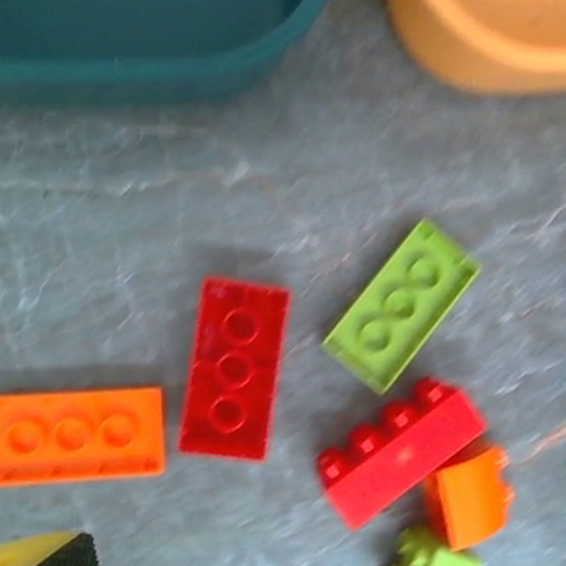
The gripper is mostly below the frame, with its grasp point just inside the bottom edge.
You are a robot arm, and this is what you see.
Check: the orange oblong brick at column 67, row 435 lies to the left of the end effector? True or false? Answer: True
Check the distance from my fingertips to the red oblong brick at column 233, row 367. Tell me briefly. Answer: 155 millimetres in a straight line.
How far are the fingers' ends from the lime oblong brick at column 400, row 303? Tell me briefly. Answer: About 174 millimetres.
Distance the end effector must still advance to draw even with the orange oblong brick at column 67, row 435? Tell me briefly. Answer: About 123 millimetres along the axis.
